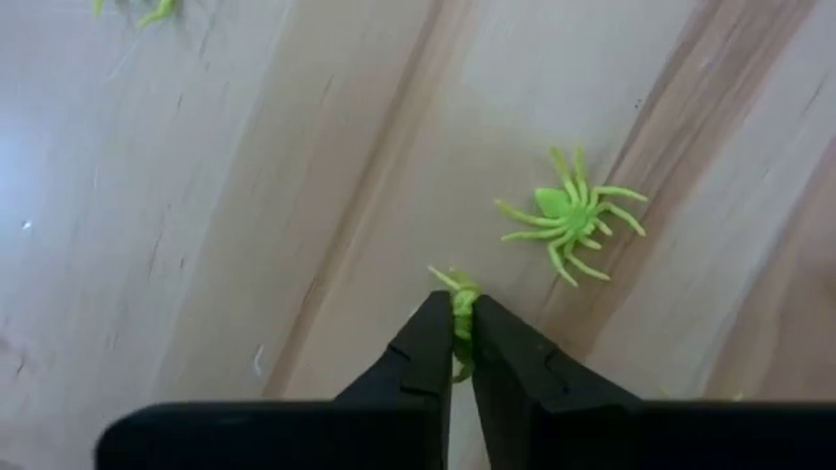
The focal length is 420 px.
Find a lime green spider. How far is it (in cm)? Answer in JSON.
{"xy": [460, 303], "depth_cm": 10.0}
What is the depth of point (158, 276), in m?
0.110
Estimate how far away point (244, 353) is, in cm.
11.2
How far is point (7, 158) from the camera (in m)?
0.107
